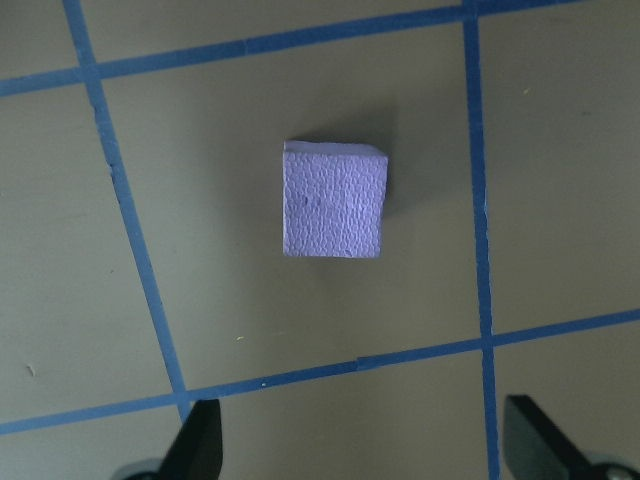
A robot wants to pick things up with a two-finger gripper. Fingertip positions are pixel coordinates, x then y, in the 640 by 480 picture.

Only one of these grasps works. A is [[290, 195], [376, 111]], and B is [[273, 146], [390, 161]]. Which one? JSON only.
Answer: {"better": "B", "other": "finger_hits_object"}

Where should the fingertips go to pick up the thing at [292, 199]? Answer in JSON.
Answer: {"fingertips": [[266, 194], [392, 198]]}

